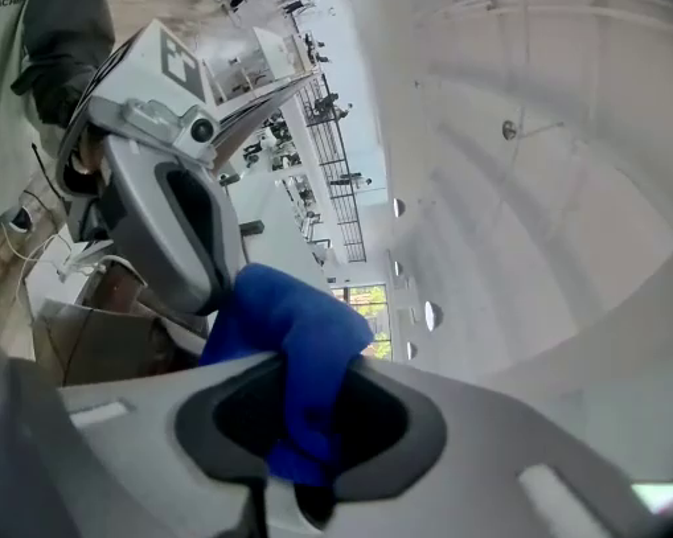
Question: Give the depth of the bunched blue cloth seen at (290, 340) relative to the camera. Use mm. Digits only.
Answer: 93

Question: Tell me the distance from the viewpoint to point (357, 368). Use mm. Digits only.
Answer: 88

Question: distance from camera to point (287, 364)? Use mm. Digits only.
Answer: 92

